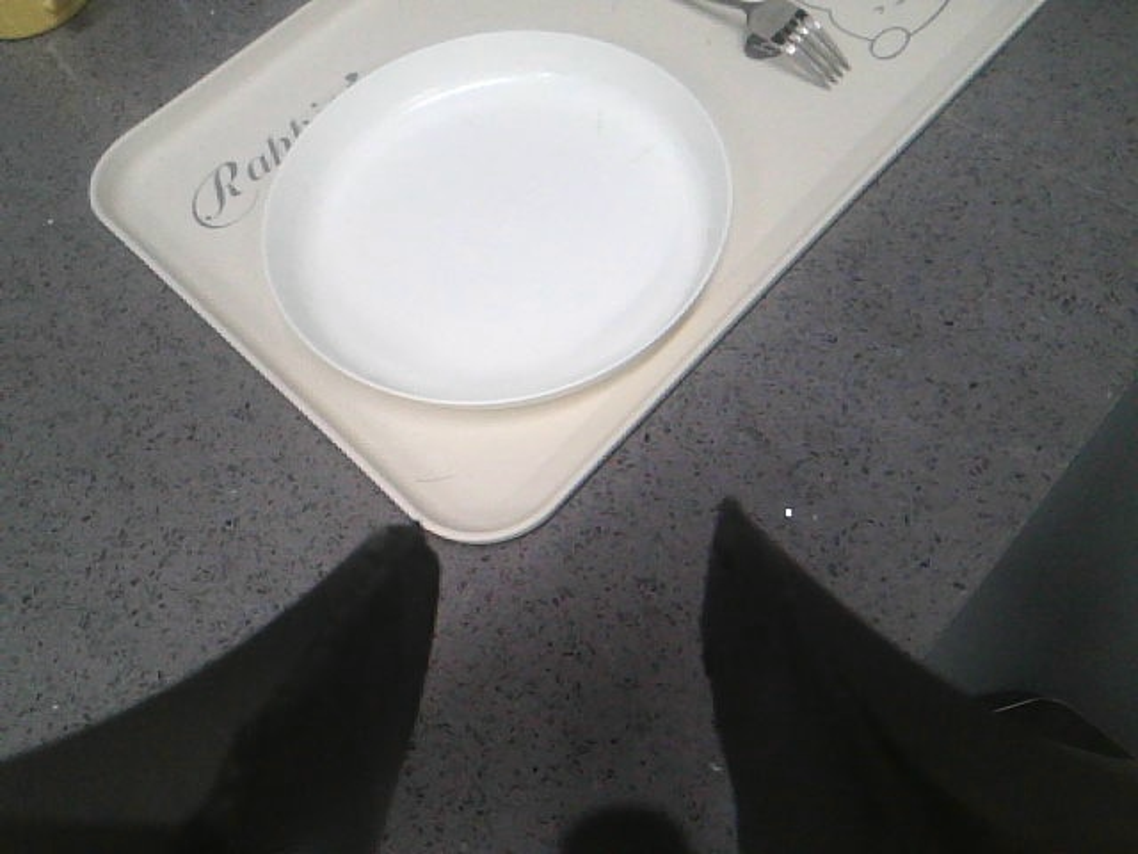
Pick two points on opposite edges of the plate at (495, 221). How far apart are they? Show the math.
Actual size ≈ 18.4 cm
Edge pixels: (265, 219), (729, 219)
Apparent size = 729 - 265 = 464 px
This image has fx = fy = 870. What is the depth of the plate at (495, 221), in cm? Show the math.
Distance = focal length · actual size / apparent size = 870 · 18.4 / 464 = 34.5 cm
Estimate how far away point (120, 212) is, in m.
0.38
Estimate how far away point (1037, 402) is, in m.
0.30
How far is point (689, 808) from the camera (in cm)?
25.2
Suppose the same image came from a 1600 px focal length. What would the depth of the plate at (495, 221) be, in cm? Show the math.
Distance = focal length · actual size / apparent size = 1600 · 18.4 / 464 = 63.4 cm
